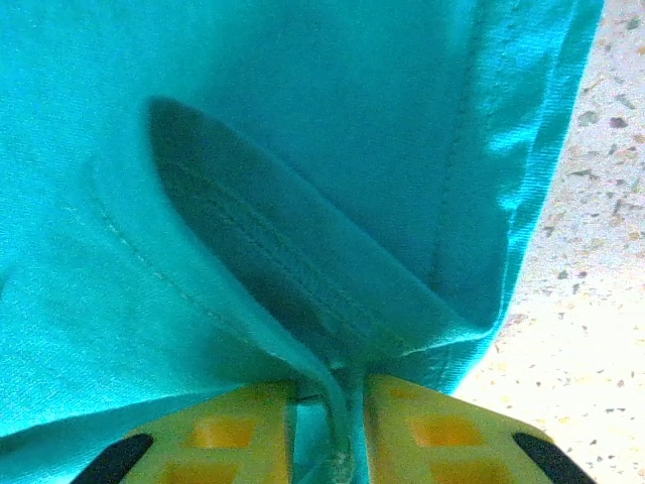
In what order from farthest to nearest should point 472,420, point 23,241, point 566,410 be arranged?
point 566,410 → point 23,241 → point 472,420

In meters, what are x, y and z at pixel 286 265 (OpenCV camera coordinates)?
(-0.008, 0.004, 0.087)

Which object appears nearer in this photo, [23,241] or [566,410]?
[23,241]

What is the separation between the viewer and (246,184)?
0.273 ft

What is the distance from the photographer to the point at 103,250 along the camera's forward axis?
8.8 cm

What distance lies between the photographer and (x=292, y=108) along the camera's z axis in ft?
0.26

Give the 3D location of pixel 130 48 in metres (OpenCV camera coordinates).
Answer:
(-0.038, -0.039, 0.077)

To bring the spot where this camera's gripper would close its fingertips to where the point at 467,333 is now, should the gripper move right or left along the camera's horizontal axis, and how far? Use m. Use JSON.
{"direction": "right", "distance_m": 0.031}

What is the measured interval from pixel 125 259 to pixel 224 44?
0.165 feet

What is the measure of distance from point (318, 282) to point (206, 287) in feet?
0.08

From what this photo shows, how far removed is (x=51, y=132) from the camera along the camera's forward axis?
0.08 m

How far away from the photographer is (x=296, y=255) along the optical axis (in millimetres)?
87

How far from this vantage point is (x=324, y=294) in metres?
0.09

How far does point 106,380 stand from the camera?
3.69 inches

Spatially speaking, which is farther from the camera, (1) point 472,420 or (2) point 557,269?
(2) point 557,269

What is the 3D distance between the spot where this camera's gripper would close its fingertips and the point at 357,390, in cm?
0.7

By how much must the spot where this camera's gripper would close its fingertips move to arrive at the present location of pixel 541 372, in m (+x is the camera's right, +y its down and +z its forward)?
(0.058, 0.000, 0.013)

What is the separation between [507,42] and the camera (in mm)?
76

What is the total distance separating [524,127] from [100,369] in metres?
0.11

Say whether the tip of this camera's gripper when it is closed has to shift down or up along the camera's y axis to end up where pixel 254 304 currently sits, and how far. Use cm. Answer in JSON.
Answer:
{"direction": "up", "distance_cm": 2.2}

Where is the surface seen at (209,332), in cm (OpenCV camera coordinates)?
(-2.6, 2.0, 8.9)

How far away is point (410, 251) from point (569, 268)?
0.04 m

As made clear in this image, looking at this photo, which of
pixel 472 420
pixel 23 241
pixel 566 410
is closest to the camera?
pixel 472 420

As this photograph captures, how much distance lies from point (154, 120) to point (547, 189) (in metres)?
0.09

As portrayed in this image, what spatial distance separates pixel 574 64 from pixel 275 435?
0.295 feet

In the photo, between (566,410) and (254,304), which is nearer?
(254,304)

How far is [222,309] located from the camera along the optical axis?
8.7 centimetres
